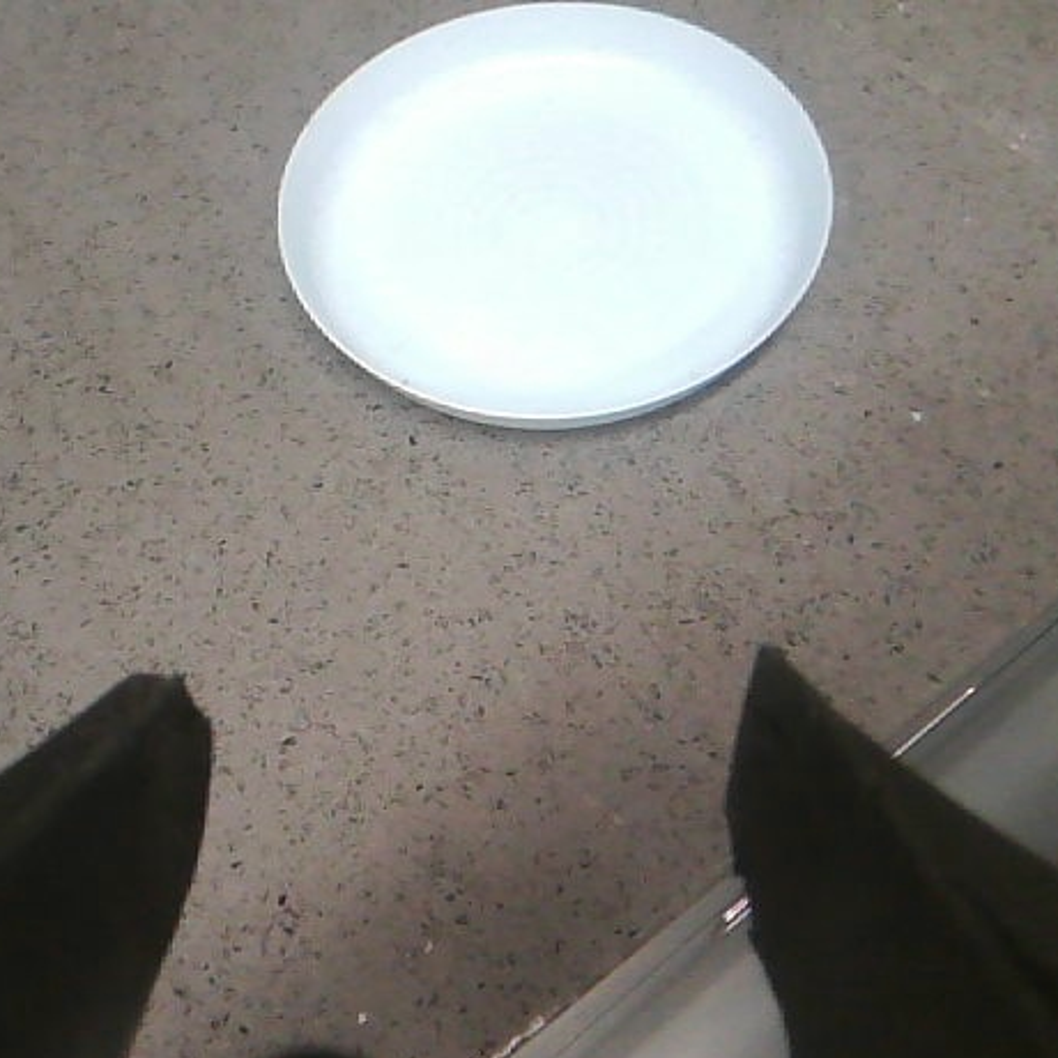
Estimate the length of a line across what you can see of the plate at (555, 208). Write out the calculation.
True size ≈ 18.2 cm
Edges: (279, 215), (831, 215)
Size in the image = 831 - 279 = 552 px
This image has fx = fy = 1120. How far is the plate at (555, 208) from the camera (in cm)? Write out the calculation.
Depth = focal length × true size / size in the image = 1120 × 18.2 / 552 = 36.9 cm
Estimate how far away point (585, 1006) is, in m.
0.27
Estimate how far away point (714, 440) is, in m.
0.35
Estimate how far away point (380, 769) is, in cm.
30.8
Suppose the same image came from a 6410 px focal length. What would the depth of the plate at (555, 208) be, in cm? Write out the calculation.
Depth = focal length × true size / size in the image = 6410 × 18.2 / 552 = 211.3 cm
